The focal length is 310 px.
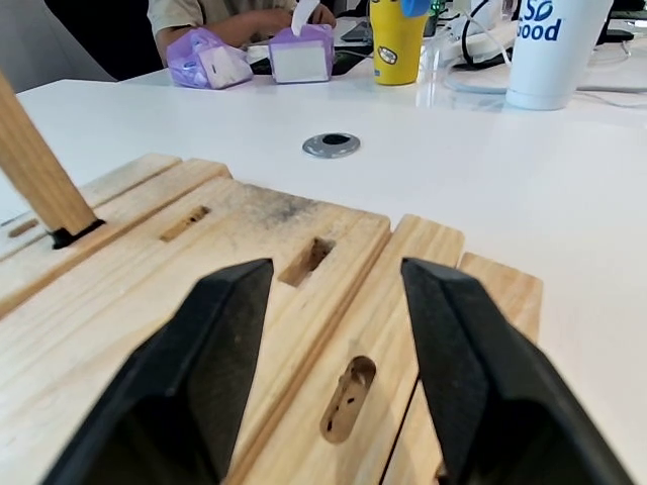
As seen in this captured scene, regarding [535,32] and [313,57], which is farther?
[313,57]

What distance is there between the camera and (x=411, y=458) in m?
0.09

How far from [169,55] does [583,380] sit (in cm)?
71.3

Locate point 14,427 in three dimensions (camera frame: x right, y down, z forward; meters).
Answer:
(-0.104, 0.057, 0.099)

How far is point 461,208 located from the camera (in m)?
0.21

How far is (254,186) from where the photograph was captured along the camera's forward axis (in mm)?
210

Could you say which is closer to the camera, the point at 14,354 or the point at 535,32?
the point at 14,354

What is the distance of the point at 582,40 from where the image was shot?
0.30 meters

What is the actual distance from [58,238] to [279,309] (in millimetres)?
138

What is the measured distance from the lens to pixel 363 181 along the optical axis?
25.4cm

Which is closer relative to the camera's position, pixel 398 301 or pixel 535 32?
pixel 398 301

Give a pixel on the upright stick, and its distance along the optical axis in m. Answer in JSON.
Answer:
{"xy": [35, 167], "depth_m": 0.153}

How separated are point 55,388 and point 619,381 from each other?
21.2cm

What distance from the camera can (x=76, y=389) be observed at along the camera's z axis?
109 millimetres

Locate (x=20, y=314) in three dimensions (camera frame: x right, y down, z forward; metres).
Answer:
(-0.138, 0.026, 0.137)

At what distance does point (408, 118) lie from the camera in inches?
14.15

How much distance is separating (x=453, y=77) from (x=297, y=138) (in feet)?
1.02

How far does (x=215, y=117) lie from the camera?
16.44 inches
